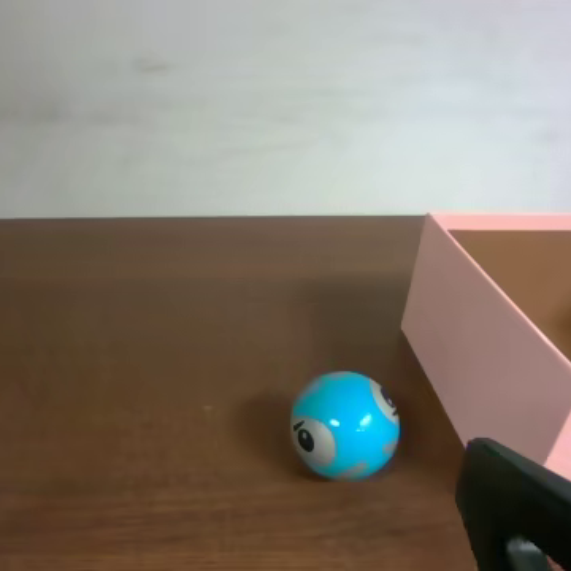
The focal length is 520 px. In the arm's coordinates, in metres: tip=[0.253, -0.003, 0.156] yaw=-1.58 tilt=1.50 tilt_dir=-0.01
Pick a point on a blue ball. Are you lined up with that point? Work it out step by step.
Blue ball: pixel (346, 422)
Spot straight below the gripper: below the image
Error right in the image ≈ 0.067 m
Error up in the image ≈ 0.129 m
Image right, in the arm's axes = (cos(yaw), sin(yaw)) = (cos(-1.58), sin(-1.58)) = (-0.009, -1.000)
Image up, in the arm's axes = (-sin(yaw), cos(yaw)) = (1.000, -0.009)
Move = error right · image right + error up · image up = 0.067 · (-0.009, -1.000) + 0.129 · (1.000, -0.009) = (0.128, -0.068) m
Goal = tip + move = (0.253, -0.003) + (0.128, -0.068) = (0.381, -0.071) m
Distance to move = √(0.128² + (-0.068)²) = 0.145 m
Lined up (within 0.02 m)? 0.145 ≥ 0.02, so no
